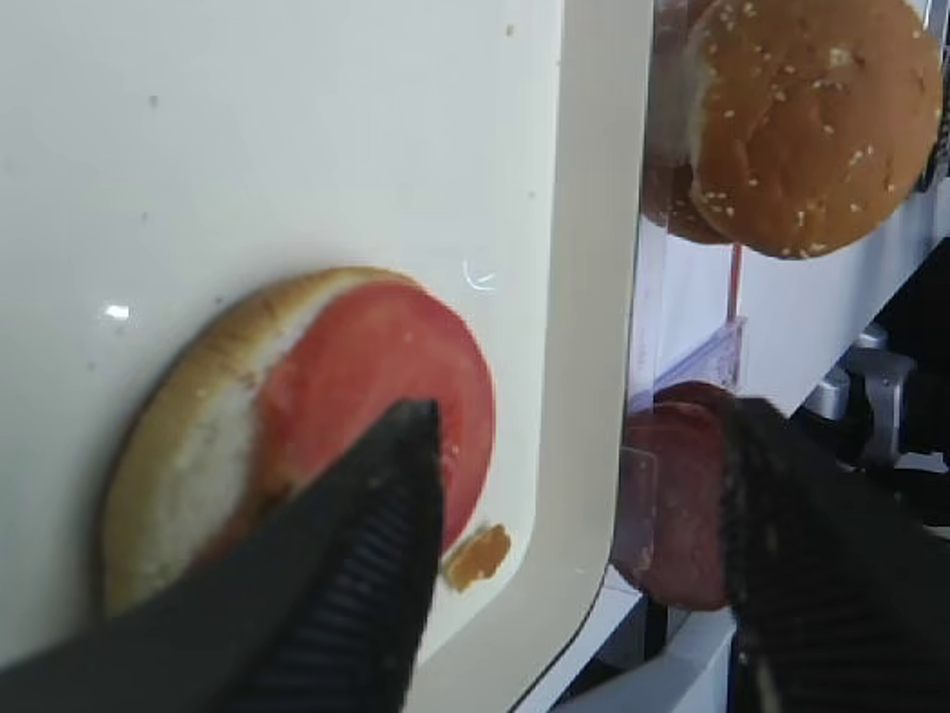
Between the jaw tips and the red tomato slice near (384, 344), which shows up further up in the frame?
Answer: the red tomato slice near (384, 344)
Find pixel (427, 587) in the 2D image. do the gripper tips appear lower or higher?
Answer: higher
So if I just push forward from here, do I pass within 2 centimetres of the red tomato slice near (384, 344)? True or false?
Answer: false
